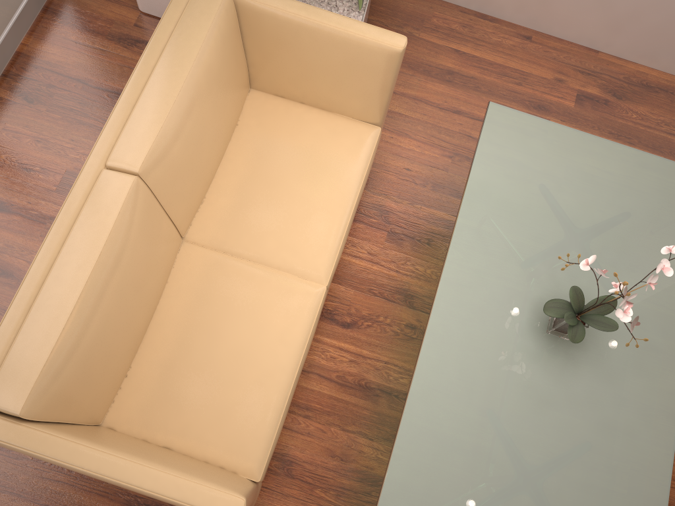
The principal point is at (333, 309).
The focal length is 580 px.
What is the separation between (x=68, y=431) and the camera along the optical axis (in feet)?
5.50

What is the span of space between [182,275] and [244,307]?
27 centimetres

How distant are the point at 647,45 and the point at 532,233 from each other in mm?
1693

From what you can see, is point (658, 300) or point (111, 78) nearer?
point (658, 300)

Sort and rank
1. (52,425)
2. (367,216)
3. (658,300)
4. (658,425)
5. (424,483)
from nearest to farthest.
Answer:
1. (52,425)
2. (424,483)
3. (658,425)
4. (658,300)
5. (367,216)

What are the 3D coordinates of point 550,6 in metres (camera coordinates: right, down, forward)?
(1.14, -1.59, 3.06)

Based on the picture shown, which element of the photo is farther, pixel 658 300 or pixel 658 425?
pixel 658 300

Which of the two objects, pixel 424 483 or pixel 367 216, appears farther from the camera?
pixel 367 216

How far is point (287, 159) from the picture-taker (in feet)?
7.76

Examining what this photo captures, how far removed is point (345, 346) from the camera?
259 cm

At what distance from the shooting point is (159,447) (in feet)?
6.50

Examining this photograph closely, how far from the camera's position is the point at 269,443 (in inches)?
80.3

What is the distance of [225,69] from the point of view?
84.5 inches

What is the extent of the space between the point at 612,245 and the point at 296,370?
1288 millimetres

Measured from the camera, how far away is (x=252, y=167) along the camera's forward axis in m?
2.35

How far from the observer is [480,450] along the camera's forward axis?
6.37 feet

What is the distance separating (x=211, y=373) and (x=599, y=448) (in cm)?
137

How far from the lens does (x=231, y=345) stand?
6.93ft

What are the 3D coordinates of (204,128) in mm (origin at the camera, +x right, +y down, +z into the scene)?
(-466, -652, 2098)

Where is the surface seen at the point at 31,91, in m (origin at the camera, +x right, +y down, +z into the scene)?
(-1.47, -1.06, 2.83)

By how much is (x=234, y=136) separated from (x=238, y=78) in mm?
225

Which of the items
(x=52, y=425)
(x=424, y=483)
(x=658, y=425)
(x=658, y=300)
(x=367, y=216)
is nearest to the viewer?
(x=52, y=425)

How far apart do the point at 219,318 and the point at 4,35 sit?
1873 mm
